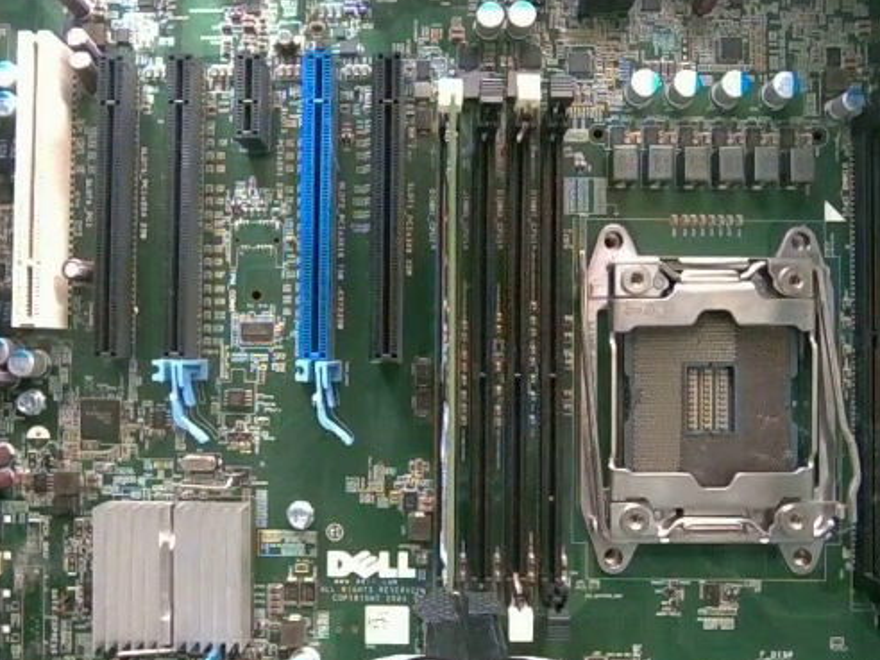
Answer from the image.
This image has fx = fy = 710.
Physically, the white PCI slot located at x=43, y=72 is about 86mm in length.
